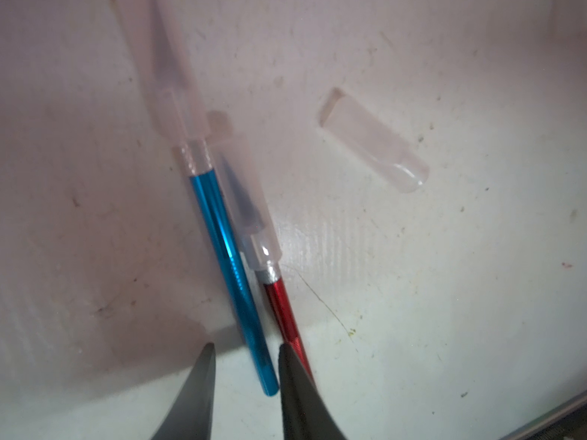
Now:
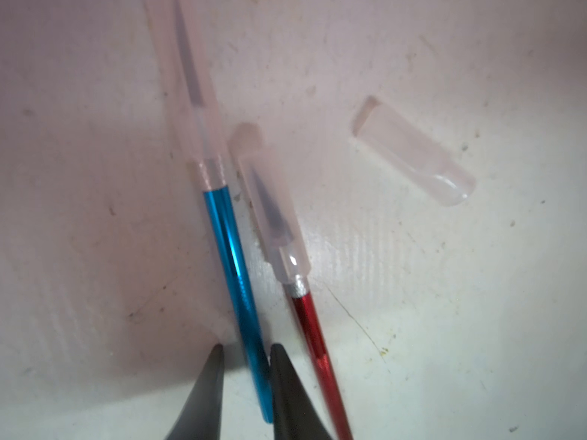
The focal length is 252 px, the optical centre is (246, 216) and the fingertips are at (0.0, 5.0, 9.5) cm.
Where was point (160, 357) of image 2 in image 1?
[134, 352]
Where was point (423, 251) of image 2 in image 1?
[385, 236]
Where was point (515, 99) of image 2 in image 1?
[465, 94]
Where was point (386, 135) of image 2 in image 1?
[350, 126]
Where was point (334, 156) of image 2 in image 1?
[302, 145]
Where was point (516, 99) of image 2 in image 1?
[466, 94]
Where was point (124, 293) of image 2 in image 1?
[93, 287]
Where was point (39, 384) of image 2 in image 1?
out of view
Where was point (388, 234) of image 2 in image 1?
[354, 221]
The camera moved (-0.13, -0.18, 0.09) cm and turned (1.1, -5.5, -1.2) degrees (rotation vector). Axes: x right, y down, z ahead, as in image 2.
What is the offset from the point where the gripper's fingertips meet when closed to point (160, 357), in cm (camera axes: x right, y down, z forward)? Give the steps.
In image 1: (134, 352)
Lens distortion: small
Corrected for the turn = (134, 352) rotated by (-1.1, 5.5, 1.2) degrees = (158, 351)
Shift in y = 351 - 357 = -6 px, too small to triangulate
Depth: about 9.1 cm
Right of the camera: about -3.1 cm
Down from the camera: about 4.8 cm
From the fingertips = (right, down, depth) - fingertips = (-3.1, 4.8, 9.1) - (0.0, 5.0, 9.5) = (-3.1, -0.2, -0.4) cm
Would the fingertips close on that exact spot? maybe
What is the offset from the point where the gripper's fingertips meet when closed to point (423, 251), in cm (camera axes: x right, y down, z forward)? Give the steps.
In image 1: (385, 236)
Lens distortion: small
Corrected for the turn = (385, 236) rotated by (-1.1, 5.5, 1.2) degrees = (418, 246)
Shift in x = 418 - 423 = -5 px, too small to triangulate
Depth: about 9.9 cm
Right of the camera = (x - centre x) * depth / focal length = (423 - 246) * 9.9 / 252 = 7.0 cm
Down from the camera = (y - centre y) * depth / focal length = (251 - 216) * 9.9 / 252 = 1.4 cm
From the fingertips = (right, down, depth) - fingertips = (7.0, 1.4, 9.9) - (0.0, 5.0, 9.5) = (7.0, -3.6, 0.4) cm
Would the fingertips close on that exact spot? no
